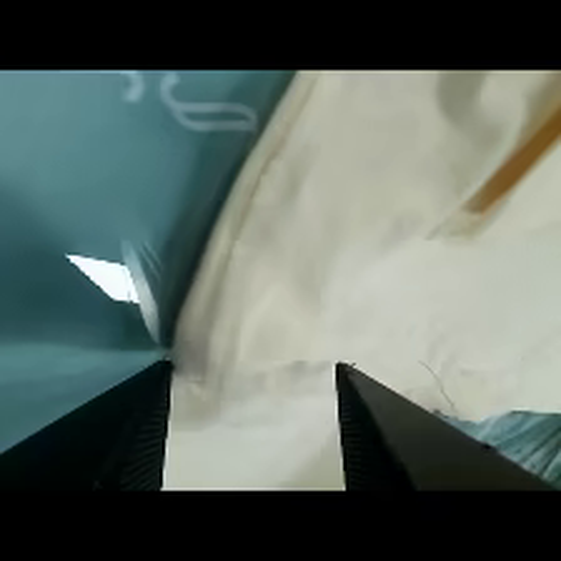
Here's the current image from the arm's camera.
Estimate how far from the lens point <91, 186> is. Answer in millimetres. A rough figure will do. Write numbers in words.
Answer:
One hundred twenty-five millimetres
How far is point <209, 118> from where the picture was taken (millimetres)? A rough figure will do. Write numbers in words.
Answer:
One hundred thirty millimetres
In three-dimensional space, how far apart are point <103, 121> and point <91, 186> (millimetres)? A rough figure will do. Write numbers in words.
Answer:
Fourteen millimetres
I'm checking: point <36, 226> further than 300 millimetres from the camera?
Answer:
No
